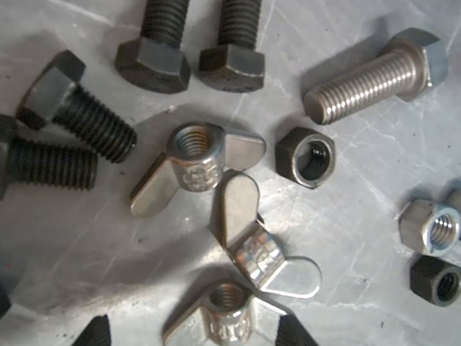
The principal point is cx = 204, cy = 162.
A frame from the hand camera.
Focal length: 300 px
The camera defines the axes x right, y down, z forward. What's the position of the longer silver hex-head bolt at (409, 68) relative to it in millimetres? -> 82, -33, 116
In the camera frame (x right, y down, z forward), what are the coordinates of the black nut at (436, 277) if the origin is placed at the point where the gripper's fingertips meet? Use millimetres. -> 118, 2, 53
